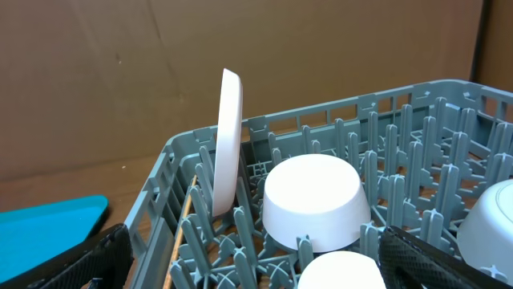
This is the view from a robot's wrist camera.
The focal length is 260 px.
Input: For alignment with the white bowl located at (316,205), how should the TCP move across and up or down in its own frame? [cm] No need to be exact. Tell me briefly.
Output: You'd move 6 centimetres to the right and 8 centimetres down.
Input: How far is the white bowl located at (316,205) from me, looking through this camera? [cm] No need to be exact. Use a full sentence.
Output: The estimated depth of the white bowl located at (316,205) from the camera is 24 centimetres.
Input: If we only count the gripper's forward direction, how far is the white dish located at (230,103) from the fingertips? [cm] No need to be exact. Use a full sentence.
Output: Moving straight along its axis, the tool tip reaches the level of the white dish located at (230,103) after 18 centimetres.
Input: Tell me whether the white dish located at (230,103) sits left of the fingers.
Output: Yes
